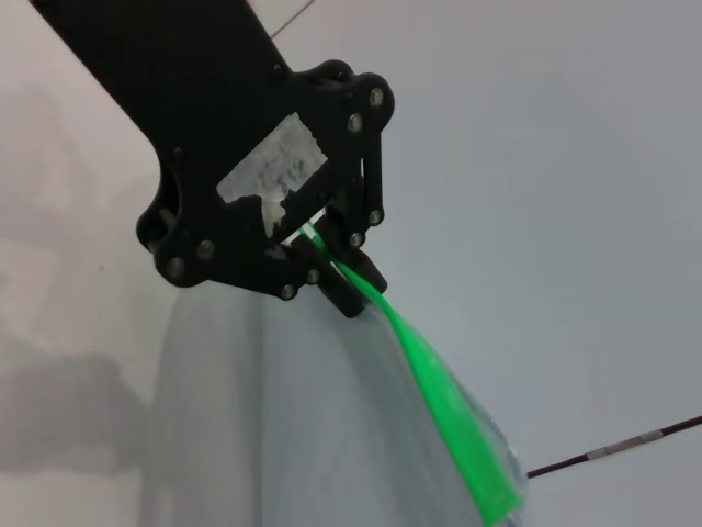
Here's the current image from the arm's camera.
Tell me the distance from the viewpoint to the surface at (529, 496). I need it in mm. 414 millimeters
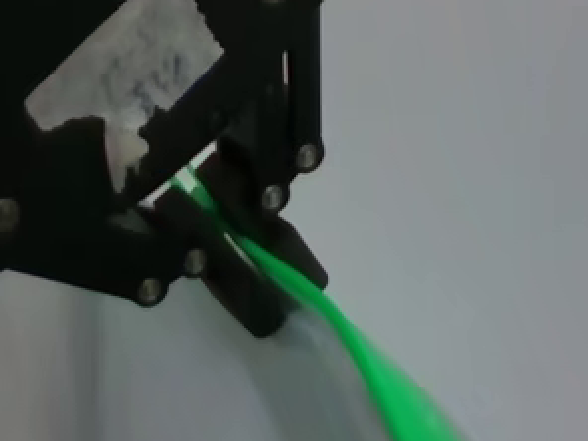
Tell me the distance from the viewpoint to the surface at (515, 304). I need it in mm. 447 millimeters
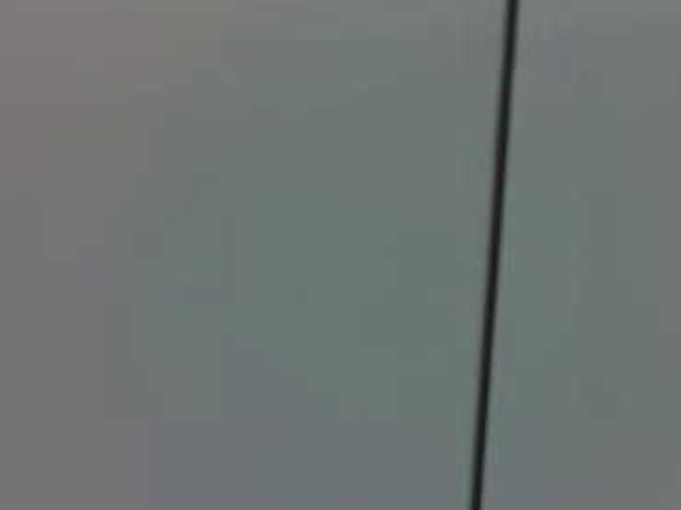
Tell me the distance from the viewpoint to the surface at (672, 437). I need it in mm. 348 millimeters
